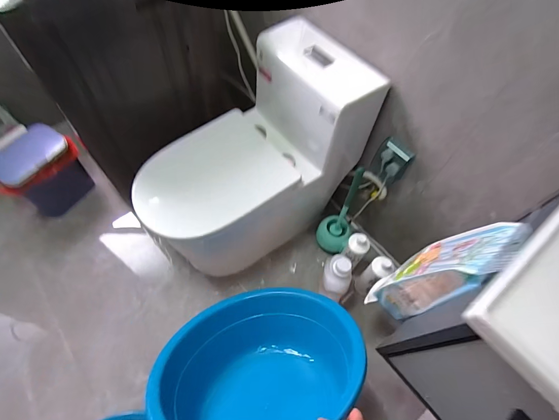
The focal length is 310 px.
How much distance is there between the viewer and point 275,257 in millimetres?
1267

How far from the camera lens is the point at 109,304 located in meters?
1.120

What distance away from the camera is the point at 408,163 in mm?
971

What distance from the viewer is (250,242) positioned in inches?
45.55

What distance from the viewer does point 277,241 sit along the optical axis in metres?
1.256

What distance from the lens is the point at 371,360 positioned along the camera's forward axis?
1101 millimetres

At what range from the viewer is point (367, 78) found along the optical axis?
2.694 feet

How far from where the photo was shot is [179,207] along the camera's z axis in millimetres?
1047

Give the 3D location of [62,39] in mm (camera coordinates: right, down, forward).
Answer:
(-505, -397, 722)

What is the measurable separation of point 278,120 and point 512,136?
0.641 meters

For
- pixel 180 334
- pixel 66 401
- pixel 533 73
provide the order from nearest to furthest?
pixel 533 73, pixel 180 334, pixel 66 401

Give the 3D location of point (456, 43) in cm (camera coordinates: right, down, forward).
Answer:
(38.1, -35.8, 67.9)

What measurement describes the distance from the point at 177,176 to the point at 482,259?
0.856m

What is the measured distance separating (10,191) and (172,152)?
0.675 metres

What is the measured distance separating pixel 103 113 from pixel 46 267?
758 mm

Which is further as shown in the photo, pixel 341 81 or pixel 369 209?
pixel 369 209

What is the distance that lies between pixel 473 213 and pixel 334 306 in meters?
0.473

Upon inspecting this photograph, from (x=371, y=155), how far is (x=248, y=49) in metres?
0.568

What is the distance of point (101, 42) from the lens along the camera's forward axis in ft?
2.587

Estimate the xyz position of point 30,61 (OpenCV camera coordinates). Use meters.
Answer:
(-0.598, -0.357, 0.743)

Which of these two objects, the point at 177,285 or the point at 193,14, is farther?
the point at 177,285

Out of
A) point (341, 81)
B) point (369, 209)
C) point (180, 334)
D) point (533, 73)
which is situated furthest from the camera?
point (369, 209)

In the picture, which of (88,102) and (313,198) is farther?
(313,198)
